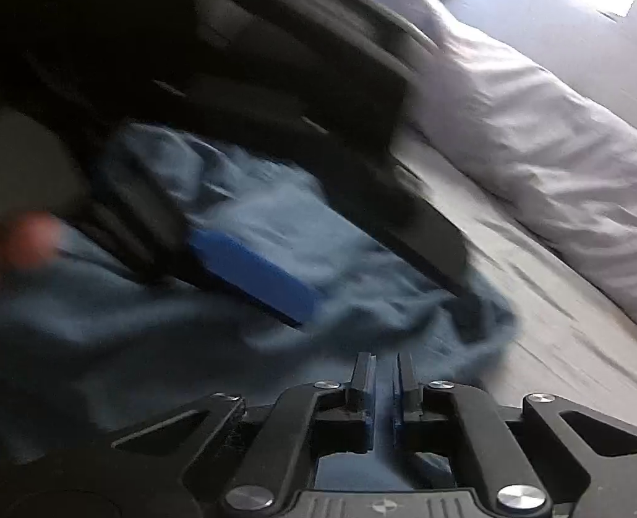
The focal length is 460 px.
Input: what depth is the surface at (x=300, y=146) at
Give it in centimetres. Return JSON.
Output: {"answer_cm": 10.1}
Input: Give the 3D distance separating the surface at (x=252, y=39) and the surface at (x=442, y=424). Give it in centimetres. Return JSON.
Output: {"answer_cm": 8.6}
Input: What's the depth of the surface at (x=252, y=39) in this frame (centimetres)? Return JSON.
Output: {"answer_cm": 8.2}
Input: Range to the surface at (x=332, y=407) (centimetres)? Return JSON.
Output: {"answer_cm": 9.7}
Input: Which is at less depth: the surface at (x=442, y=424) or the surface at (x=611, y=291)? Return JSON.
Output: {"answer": "surface at (x=442, y=424)"}
